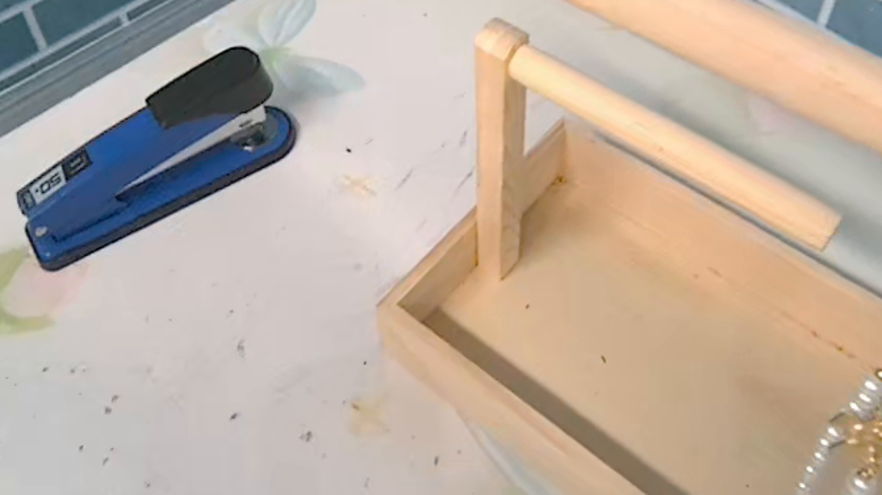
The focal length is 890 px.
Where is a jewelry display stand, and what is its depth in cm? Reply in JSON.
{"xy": [619, 317], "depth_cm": 45.1}
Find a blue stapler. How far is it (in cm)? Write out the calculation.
Pixel: (207, 130)
Edge pixels: (26, 227), (271, 94)
Apparent span = sqrt((271 - 26)^2 + (227 - 94)^2) = 279 px
Real span ≈ 14.5 cm
Depth = focal length * real span / apparent span = 890 * 14.5 / 279 = 46.3 cm
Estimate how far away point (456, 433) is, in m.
0.420
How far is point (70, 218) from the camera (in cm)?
47.2
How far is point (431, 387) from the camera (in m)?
0.430
